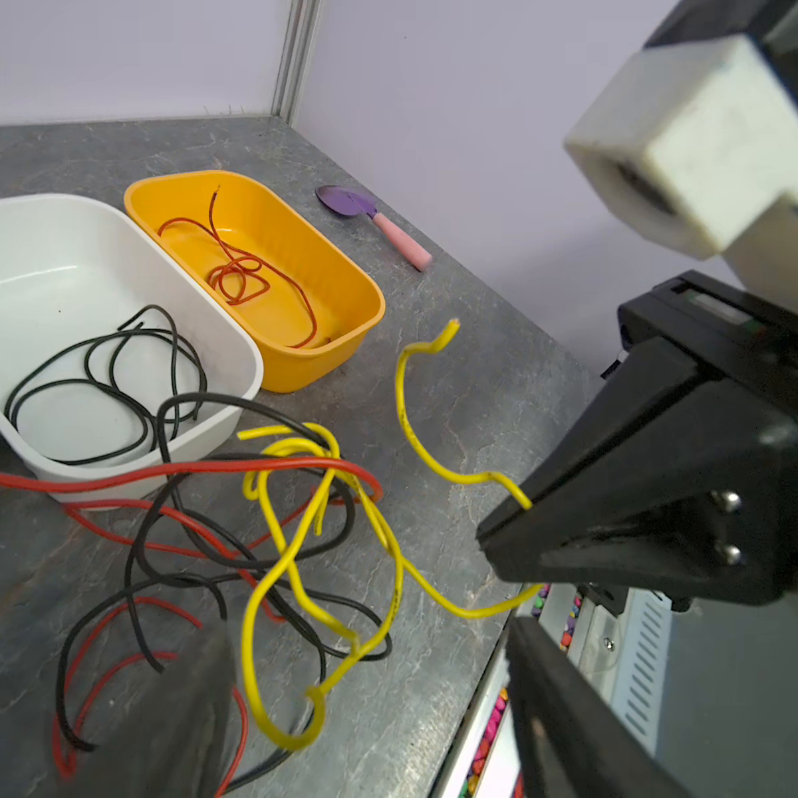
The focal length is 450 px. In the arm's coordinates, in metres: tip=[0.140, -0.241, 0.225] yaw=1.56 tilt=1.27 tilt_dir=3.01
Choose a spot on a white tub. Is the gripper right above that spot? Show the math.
White tub: pixel (22, 275)
Spot straight below the gripper: (216, 783)
Offset right in the image ≈ -0.227 m
Offset up in the image ≈ 0.303 m
Image right, in the arm's axes = (cos(yaw), sin(yaw)) = (cos(1.56), sin(1.56)) = (0.011, 1.000)
Image up, in the arm's axes = (-sin(yaw), cos(yaw)) = (-1.000, 0.011)
Move = offset right · image right + offset up · image up = -0.227 · (0.011, 1.000) + 0.303 · (-1.000, 0.011) = (-0.305, -0.224) m
Goal = tip + move = (0.140, -0.241) + (-0.305, -0.224) = (-0.165, -0.465) m
Length of the move = √((-0.305)² + (-0.224)²) = 0.378 m
Lined up (within 0.02 m)? 0.378 ≥ 0.02, so no
